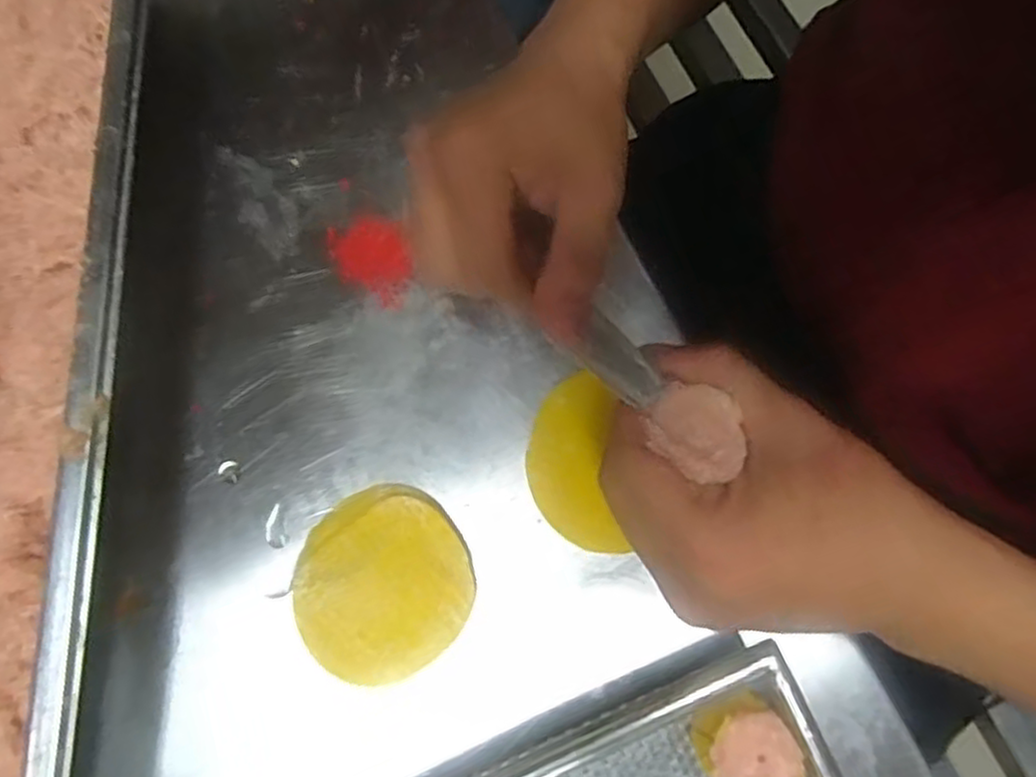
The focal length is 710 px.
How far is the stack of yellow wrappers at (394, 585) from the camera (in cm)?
32.3
